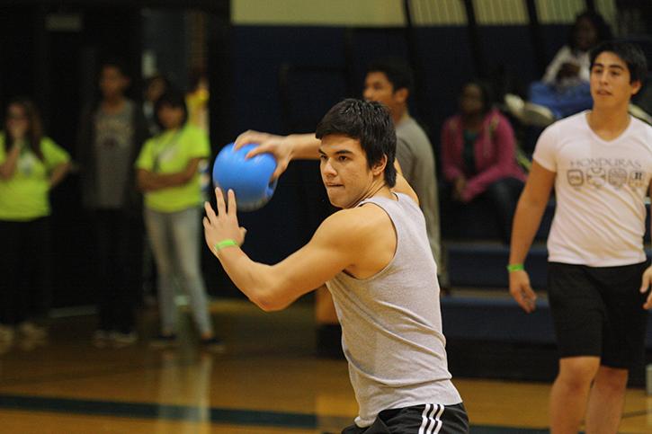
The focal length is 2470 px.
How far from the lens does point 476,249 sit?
17.8 meters

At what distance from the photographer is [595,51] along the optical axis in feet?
34.6

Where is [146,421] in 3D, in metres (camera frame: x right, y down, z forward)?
(-0.96, 1.10, 13.23)

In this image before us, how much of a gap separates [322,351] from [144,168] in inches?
75.3

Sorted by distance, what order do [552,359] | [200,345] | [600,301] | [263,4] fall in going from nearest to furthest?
[600,301] < [552,359] < [200,345] < [263,4]

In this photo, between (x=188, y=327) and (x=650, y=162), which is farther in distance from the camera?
(x=188, y=327)

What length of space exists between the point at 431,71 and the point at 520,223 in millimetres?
11734

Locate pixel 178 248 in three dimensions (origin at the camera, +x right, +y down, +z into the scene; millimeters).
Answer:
(-1082, 231, 18141)

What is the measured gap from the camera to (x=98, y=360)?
58.0 ft

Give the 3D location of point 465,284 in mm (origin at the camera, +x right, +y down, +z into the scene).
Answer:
(999, 483, 17719)

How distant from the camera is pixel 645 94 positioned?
18.6 meters

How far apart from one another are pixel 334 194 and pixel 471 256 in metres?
10.7

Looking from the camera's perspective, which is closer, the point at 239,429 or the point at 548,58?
the point at 239,429

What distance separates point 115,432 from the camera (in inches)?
499

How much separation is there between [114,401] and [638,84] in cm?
501

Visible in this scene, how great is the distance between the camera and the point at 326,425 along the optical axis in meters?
13.1

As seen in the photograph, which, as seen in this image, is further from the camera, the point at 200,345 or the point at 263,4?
the point at 263,4

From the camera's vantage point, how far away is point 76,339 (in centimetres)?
1989

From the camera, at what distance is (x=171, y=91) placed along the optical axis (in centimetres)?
1830

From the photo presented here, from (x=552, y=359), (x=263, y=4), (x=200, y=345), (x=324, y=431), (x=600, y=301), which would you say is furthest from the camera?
(x=263, y=4)

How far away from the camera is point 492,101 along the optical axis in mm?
18641

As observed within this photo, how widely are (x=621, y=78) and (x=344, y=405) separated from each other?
174 inches

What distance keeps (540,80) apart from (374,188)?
14042 millimetres
